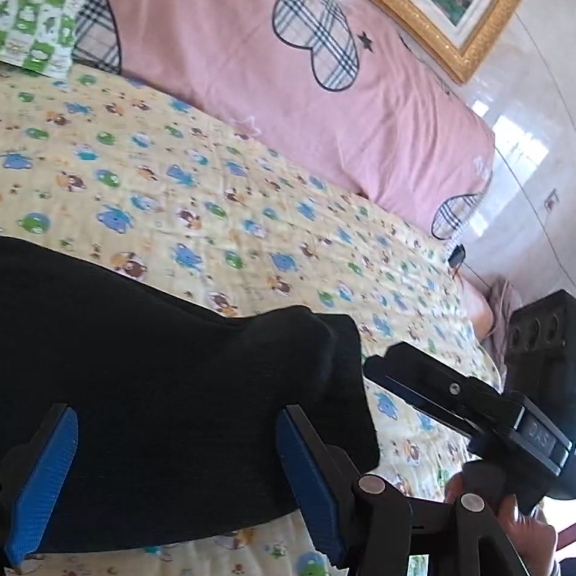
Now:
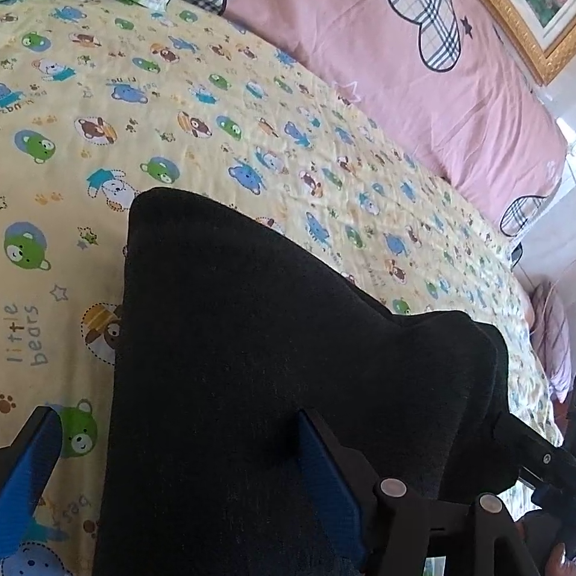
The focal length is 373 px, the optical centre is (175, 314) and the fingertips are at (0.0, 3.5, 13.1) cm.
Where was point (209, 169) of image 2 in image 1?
[78, 217]
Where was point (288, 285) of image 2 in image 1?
[87, 304]
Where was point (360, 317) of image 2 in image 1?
[166, 321]
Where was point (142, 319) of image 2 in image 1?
out of view
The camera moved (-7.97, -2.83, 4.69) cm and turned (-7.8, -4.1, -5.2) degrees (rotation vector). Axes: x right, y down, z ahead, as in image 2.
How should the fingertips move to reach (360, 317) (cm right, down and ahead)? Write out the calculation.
Match in image 1: (166, 321)
Lens distortion: too large to triangulate
Depth ~ 15.0 cm
Right of the camera ~ 8.1 cm
Down from the camera ~ 0.1 cm
Offset = (right, down, depth) - fingertips = (8.1, 0.1, 15.0) - (0.0, 3.5, 13.1) = (8.1, -3.4, 1.9) cm
Between the fingers? no
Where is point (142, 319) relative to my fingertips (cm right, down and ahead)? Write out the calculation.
Match in image 1: out of view, so can't triangulate
Depth ~ 12.3 cm
Right of the camera = (x - centre x) * depth / focal length = (142 - 175) * 12.3 / 373 = -1.1 cm
Down from the camera = (y - centre y) * depth / focal length = (319 - 314) * 12.3 / 373 = 0.2 cm
Offset = (right, down, depth) - fingertips = (-1.1, 0.2, 12.3) - (0.0, 3.5, 13.1) = (-1.1, -3.3, -0.8) cm
Between the fingers? no
